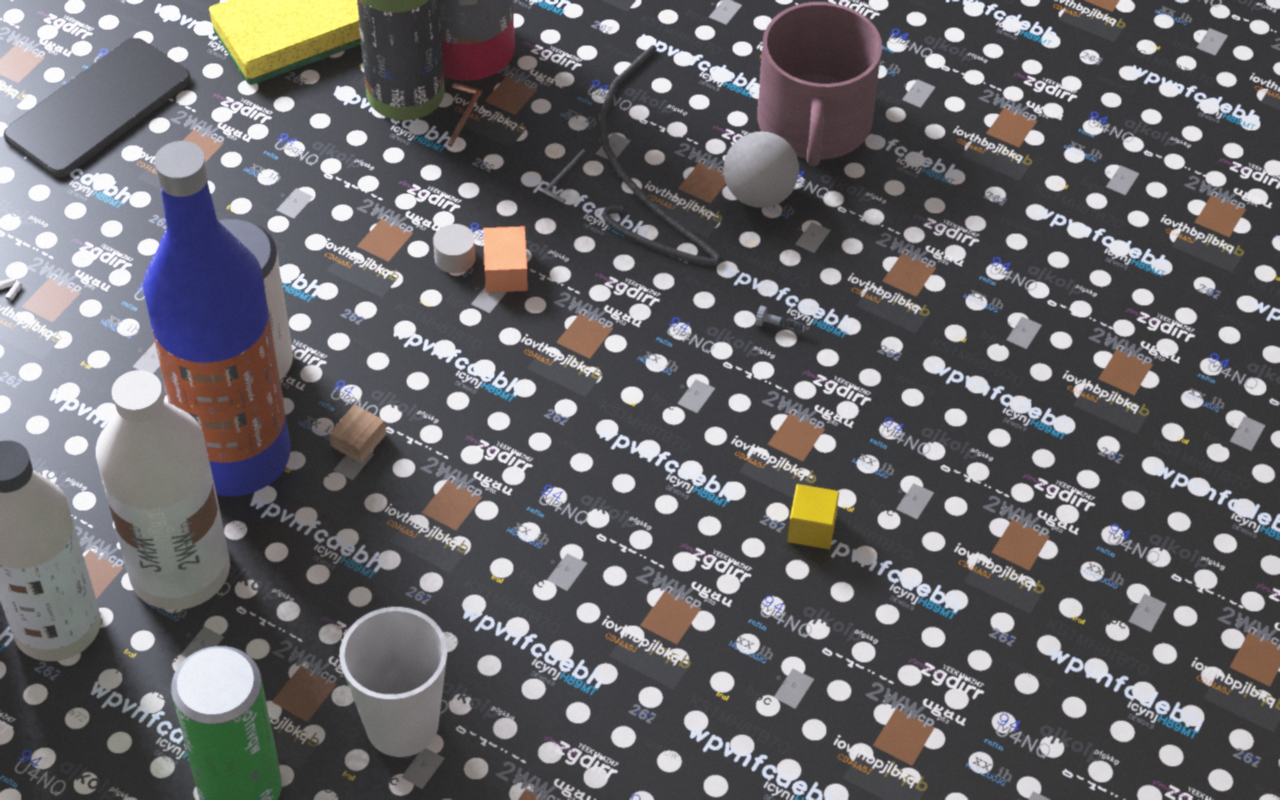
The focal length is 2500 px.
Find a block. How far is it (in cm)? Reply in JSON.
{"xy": [357, 433], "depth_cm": 174.0}
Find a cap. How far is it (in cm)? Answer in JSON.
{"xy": [454, 248], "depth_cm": 183.7}
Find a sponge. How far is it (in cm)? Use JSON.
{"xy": [283, 33], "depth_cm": 196.2}
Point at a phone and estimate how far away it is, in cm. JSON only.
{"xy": [96, 107], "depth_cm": 193.5}
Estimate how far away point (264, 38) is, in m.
1.958
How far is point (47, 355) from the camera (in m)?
1.798
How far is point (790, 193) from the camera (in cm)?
187.7
